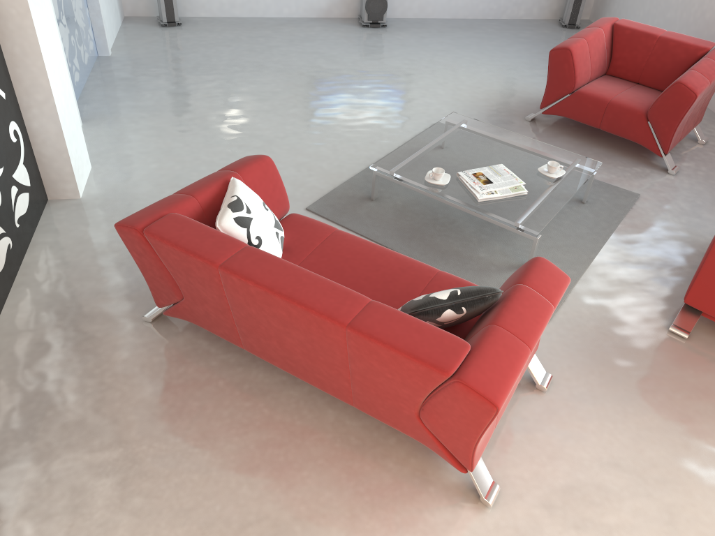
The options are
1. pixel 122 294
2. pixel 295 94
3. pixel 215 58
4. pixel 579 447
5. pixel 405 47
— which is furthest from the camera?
pixel 405 47

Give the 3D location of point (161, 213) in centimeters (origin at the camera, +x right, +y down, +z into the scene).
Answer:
(-86, -24, 270)

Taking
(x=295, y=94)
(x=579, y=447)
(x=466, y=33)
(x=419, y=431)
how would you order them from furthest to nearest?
(x=466, y=33), (x=295, y=94), (x=579, y=447), (x=419, y=431)

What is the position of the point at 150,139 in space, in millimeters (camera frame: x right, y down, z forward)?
(-1568, -970, 4690)

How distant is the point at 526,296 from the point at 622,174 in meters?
2.73

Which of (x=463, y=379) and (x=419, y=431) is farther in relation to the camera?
(x=419, y=431)

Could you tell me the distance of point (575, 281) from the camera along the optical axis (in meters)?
3.63

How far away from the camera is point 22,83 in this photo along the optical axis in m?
3.52

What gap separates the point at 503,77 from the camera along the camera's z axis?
603cm

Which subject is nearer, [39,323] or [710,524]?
[710,524]

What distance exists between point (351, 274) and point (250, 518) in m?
1.17

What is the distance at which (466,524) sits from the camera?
95.7 inches

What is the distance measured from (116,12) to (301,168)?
3.46 meters

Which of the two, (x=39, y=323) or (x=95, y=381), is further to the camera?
(x=39, y=323)

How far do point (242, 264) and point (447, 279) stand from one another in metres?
1.03

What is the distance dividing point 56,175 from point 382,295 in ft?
7.80

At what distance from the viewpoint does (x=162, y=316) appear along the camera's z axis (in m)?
3.23

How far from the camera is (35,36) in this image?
3373mm

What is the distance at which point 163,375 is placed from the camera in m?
2.93

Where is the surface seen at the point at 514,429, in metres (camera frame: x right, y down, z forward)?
(0.71, 0.73, 2.80)

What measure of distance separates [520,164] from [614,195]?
827mm

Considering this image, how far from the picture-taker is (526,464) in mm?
2657

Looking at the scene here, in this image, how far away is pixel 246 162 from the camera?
3153 millimetres
